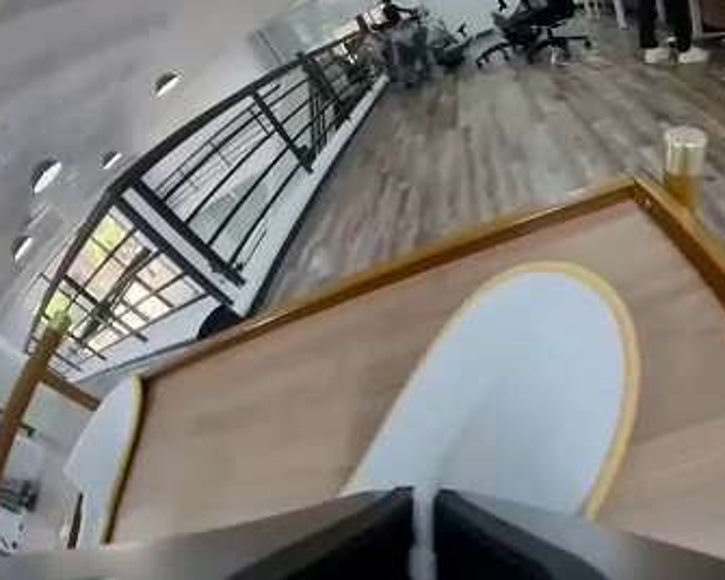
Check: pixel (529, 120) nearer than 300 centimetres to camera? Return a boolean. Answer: true
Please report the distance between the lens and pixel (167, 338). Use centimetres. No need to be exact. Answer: Depth: 234 centimetres.
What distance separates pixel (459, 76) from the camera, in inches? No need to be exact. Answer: The camera is 130 inches from pixel (459, 76).
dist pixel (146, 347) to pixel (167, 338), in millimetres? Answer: About 442 millimetres, straight-line.
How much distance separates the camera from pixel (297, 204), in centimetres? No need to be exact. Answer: It's 261 centimetres away.
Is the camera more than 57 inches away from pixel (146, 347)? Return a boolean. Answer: true
